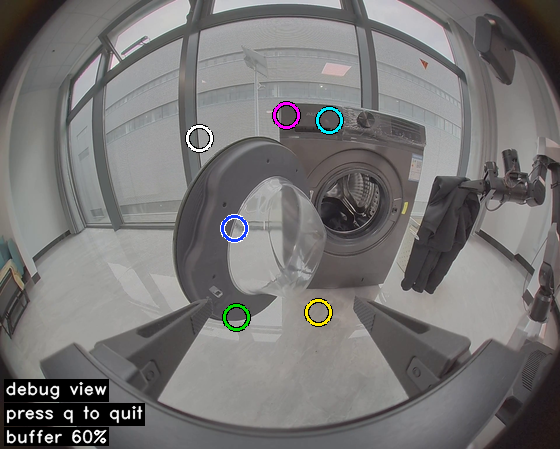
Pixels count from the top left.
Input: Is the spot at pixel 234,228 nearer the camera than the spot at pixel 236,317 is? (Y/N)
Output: Y.
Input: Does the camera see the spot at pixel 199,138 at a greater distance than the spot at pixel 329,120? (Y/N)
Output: Y.
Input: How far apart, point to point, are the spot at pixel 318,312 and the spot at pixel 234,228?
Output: I'd say 621 mm.
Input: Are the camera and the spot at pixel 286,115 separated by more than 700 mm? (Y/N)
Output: N.
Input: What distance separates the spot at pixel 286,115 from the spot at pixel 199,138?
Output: I get 1091 mm.
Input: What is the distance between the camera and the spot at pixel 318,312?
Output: The camera is 640 mm from the spot at pixel 318,312.
